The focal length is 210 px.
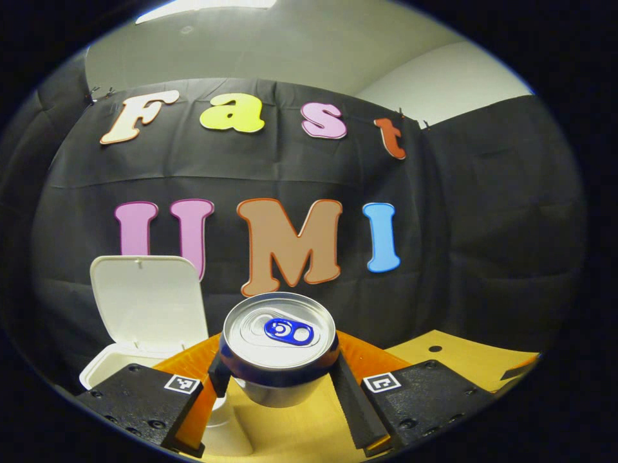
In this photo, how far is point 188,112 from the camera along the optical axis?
492 mm

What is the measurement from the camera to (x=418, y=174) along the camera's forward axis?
76.1 cm

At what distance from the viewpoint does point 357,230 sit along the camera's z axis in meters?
0.65

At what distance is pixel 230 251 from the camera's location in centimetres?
49.1

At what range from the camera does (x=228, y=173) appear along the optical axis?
1.690 feet

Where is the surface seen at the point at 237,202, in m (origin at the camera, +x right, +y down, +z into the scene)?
(-0.189, -0.089, 0.511)

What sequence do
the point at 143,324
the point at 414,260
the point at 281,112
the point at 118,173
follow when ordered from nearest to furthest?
the point at 143,324 → the point at 118,173 → the point at 281,112 → the point at 414,260

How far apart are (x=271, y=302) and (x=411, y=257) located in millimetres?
726

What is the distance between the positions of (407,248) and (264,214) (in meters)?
0.53

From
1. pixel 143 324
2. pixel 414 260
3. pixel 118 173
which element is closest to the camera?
pixel 143 324

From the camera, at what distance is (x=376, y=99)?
137.0 centimetres

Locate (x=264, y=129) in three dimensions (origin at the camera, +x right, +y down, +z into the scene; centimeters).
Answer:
(-13.6, -38.5, 58.4)

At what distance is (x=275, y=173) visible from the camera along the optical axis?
572mm

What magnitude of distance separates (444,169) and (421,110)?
0.63 m

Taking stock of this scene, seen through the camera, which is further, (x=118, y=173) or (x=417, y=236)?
(x=417, y=236)

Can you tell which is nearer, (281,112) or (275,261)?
(275,261)

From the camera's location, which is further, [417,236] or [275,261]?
[417,236]

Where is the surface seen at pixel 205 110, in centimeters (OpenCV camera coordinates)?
(-34.0, -48.5, 51.7)

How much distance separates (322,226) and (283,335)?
0.52 m

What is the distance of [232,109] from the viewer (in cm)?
55.4

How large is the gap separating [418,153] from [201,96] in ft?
3.14

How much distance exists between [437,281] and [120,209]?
117.5 centimetres

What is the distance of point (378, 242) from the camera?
26.09 inches
